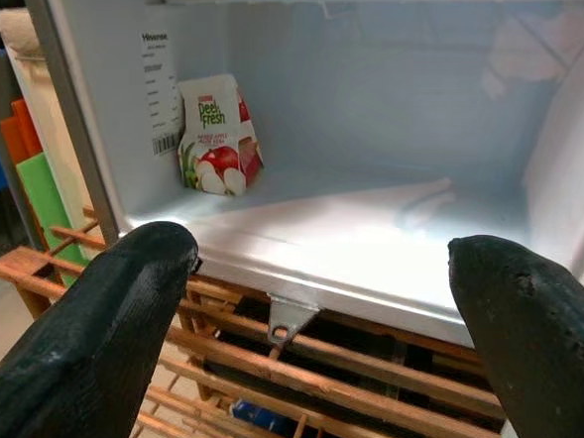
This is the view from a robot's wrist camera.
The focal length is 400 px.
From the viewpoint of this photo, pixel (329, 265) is 32.5 cm away.
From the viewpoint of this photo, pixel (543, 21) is 31.9 cm away.
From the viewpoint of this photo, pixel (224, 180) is 40.0 cm away.
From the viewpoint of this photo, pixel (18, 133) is 97.2 cm away.
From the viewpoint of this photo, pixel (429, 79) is 39.0 cm away.
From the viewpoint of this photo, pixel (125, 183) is 36.5 cm away.
